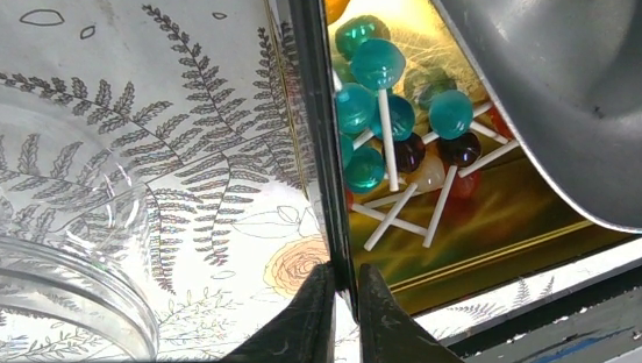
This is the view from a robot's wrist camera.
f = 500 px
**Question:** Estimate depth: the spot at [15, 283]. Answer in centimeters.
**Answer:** 17.0 centimeters

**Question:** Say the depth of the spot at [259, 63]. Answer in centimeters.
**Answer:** 14.3 centimeters

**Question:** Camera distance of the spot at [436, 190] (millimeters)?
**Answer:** 175 millimeters

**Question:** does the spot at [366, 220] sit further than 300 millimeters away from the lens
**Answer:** No

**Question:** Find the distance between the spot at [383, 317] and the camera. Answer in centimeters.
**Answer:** 9.7 centimeters

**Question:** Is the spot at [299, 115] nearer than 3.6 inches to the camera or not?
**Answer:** No

